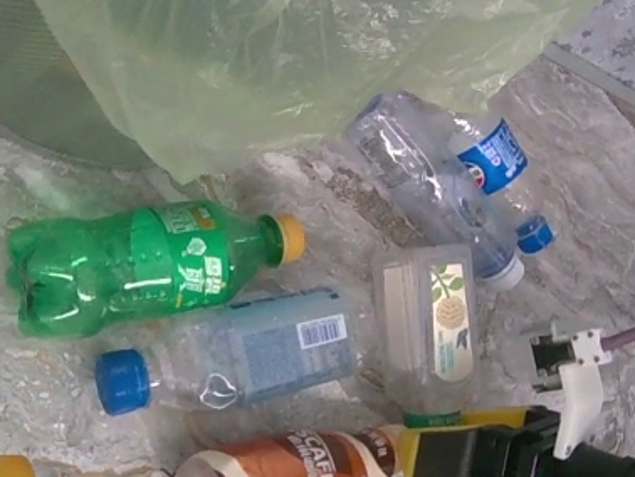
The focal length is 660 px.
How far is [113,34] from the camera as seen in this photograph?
14.5 cm

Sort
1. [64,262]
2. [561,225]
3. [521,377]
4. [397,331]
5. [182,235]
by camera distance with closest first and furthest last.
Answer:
1. [64,262]
2. [182,235]
3. [397,331]
4. [521,377]
5. [561,225]

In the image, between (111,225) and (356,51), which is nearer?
(356,51)

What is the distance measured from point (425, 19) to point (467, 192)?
34.8cm

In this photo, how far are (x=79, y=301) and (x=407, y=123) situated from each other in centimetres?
25.4

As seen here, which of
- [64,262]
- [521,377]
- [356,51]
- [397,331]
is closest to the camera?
[356,51]

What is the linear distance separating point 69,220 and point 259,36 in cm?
22.4

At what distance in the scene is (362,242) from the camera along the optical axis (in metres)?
0.483

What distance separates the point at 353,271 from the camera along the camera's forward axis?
473 mm

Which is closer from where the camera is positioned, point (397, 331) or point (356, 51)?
point (356, 51)

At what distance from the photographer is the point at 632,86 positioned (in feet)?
2.497

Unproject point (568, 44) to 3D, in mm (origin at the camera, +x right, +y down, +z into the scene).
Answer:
(270, -209, 694)

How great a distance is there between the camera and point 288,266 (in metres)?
0.446

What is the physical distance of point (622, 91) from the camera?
74.2cm

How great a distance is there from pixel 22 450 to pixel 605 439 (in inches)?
19.40

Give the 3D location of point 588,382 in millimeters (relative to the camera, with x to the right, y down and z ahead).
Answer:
(159, 84, 376)

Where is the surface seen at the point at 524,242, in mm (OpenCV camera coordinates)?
(174, 4, 543)

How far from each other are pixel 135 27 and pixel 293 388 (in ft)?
0.881

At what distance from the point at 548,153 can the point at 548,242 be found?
0.121 meters

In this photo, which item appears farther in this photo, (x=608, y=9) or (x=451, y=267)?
(x=608, y=9)

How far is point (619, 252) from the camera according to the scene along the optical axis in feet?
2.155

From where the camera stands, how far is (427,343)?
16.84 inches

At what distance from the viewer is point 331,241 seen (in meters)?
0.468
